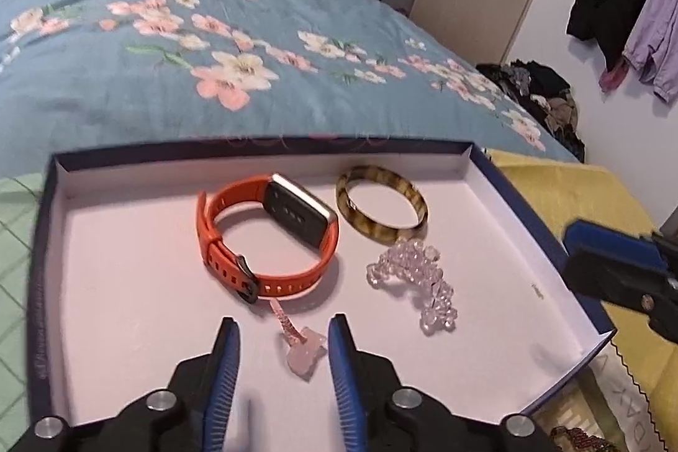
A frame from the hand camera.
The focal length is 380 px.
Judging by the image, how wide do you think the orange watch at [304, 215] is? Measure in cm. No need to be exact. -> Looks like 7 cm.
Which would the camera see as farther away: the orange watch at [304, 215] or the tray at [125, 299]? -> The orange watch is more distant.
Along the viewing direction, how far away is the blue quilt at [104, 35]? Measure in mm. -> It's roughly 430 mm from the lens.
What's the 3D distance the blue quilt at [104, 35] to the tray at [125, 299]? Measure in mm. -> Just about 436 mm.
